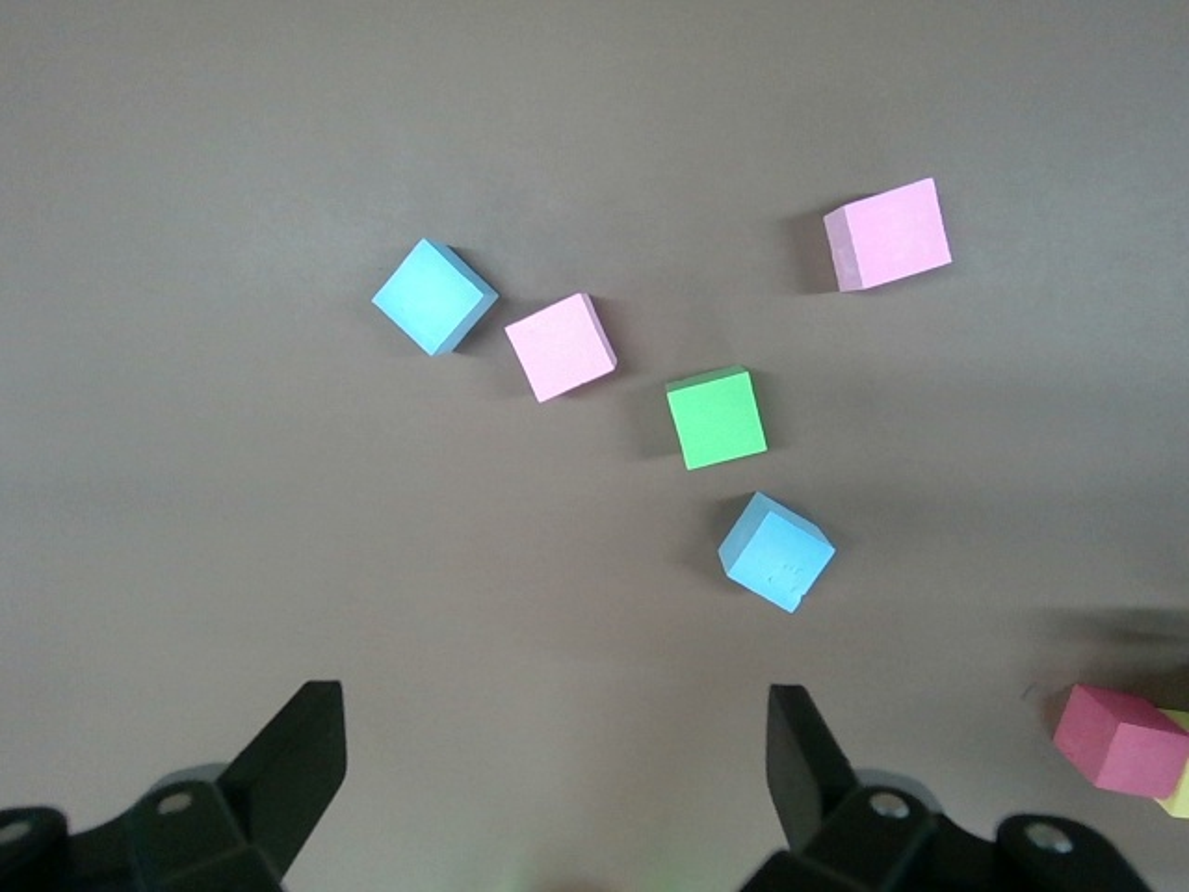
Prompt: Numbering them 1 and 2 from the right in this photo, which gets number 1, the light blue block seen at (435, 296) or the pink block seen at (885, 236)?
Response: the pink block

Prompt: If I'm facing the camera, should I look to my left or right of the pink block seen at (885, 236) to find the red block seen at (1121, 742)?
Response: left

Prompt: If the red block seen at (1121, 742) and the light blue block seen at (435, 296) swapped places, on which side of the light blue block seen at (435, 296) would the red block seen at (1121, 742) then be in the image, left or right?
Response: left

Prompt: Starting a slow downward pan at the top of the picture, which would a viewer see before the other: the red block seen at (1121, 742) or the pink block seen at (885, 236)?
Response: the pink block

